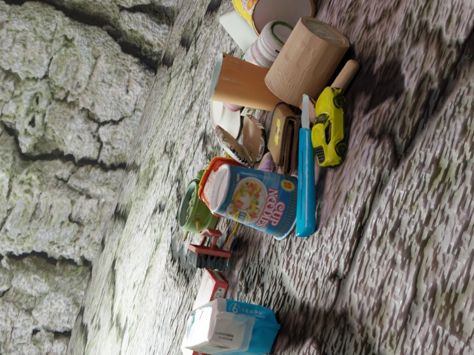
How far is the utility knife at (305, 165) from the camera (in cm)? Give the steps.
Edges: (306, 94), (306, 236)
Physical size across the view ≈ 18.6 cm
Apparent size = 236 − 94 = 142 px
Focal length ≈ 560 px
Depth = focal length × physical size / apparent size = 560 × 18.6 / 142 = 73.4 cm
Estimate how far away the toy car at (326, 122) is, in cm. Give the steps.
Edges: (327, 86), (329, 167)
Physical size across the view ≈ 10.3 cm
Apparent size = √((329 − 327)² + (167 − 86)²) = 81 px
Depth = focal length × physical size / apparent size = 560 × 10.3 / 81 = 71.2 cm
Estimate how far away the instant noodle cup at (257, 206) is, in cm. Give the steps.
Edges: (208, 193), (296, 210)
Physical size across the view ≈ 12.8 cm
Apparent size = √((296 − 208)² + (210 − 193)²) = 90 px
Depth = focal length × physical size / apparent size = 560 × 12.8 / 90 = 79.6 cm
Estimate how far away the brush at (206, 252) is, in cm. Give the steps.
Edges: (188, 251), (230, 251)
Physical size across the view ≈ 7.4 cm
Apparent size = 230 − 188 = 42 px
Depth = focal length × physical size / apparent size = 560 × 7.4 / 42 = 98.7 cm
